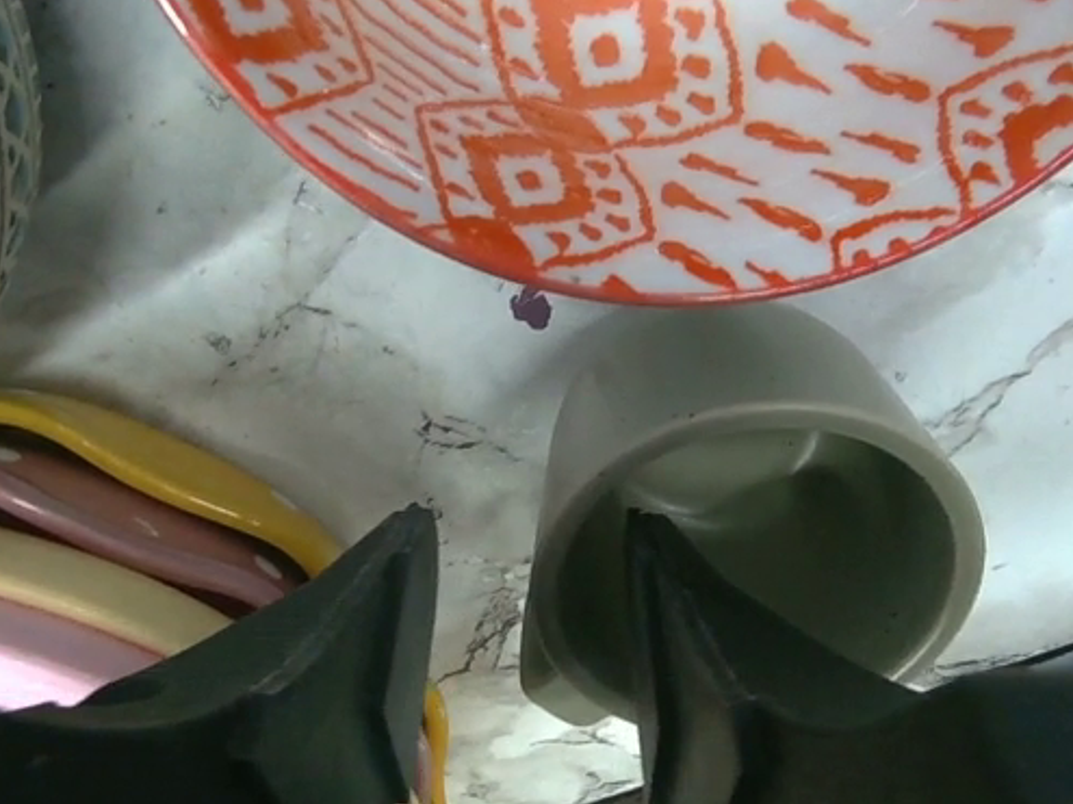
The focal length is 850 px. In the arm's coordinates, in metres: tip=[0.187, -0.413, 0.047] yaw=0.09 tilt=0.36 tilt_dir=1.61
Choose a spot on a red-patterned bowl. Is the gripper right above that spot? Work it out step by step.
Red-patterned bowl: pixel (627, 98)
Where the gripper would land: (530, 532)
Gap right in the picture ~ 0.015 m
Gap up in the picture ~ 0.072 m
Picture right, in the arm's axes = (cos(yaw), sin(yaw)) = (cos(0.09), sin(0.09)) = (0.996, 0.090)
Picture up, in the arm's axes = (-sin(yaw), cos(yaw)) = (-0.090, 0.996)
Move = gap right * picture right + gap up * picture up = 0.015 * (0.996, 0.090) + 0.072 * (-0.090, 0.996) = (0.008, 0.073) m
New position = tip + move = (0.187, -0.413) + (0.008, 0.073) = (0.195, -0.340) m
Length of the move = sqrt(0.008**2 + 0.073**2) = 0.073 m
Lined up (within 0.02 m)? 0.073 >= 0.02, so no
